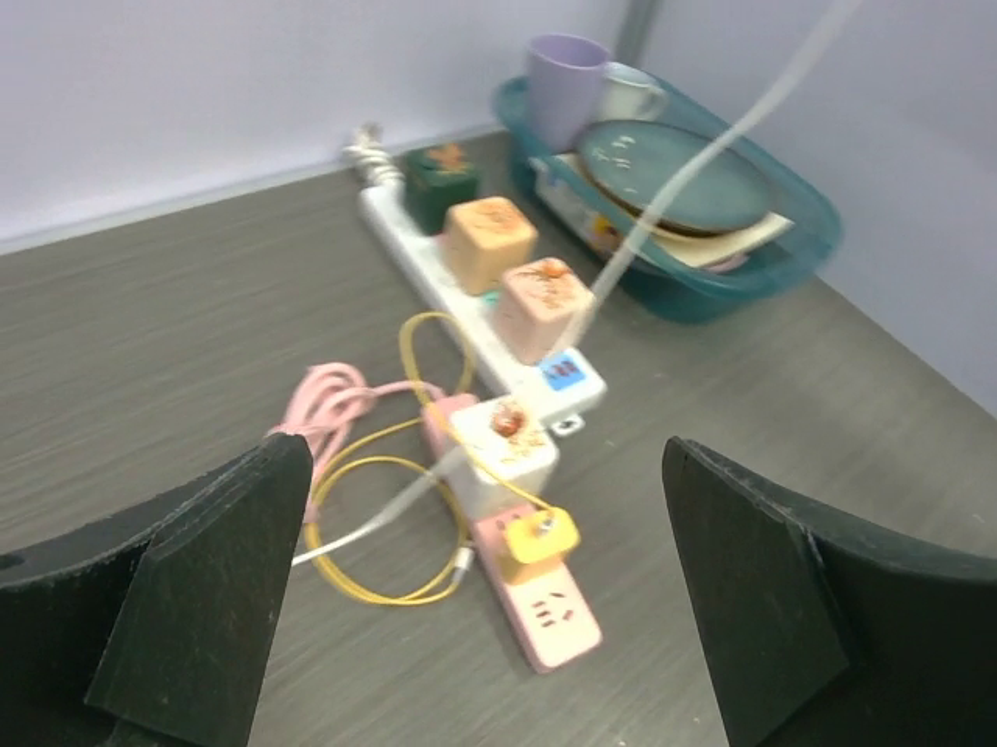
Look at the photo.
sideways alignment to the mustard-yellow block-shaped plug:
28 mm right.
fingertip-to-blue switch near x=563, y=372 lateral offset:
56 mm right.
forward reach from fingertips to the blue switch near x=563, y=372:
238 mm.
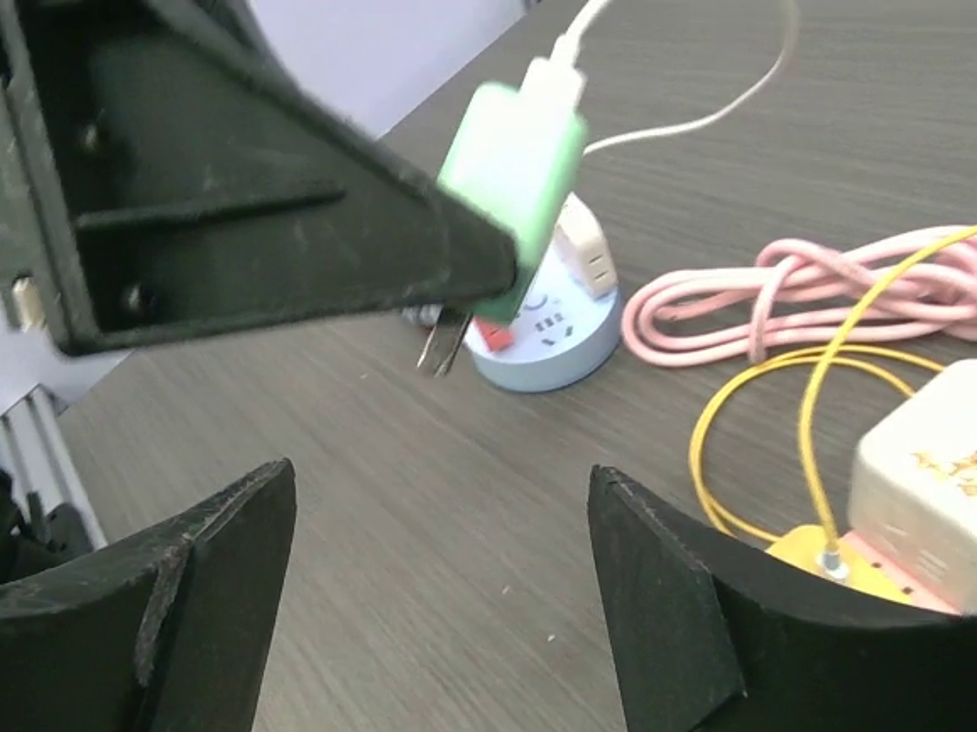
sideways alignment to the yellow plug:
122 mm right.
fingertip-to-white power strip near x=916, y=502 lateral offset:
151 mm right.
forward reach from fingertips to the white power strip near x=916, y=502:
28 mm.
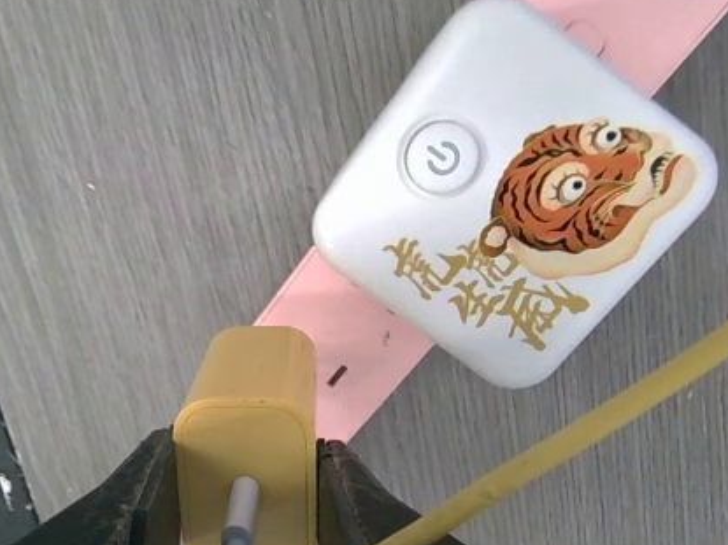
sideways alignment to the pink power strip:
90 mm right.
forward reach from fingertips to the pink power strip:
85 mm.
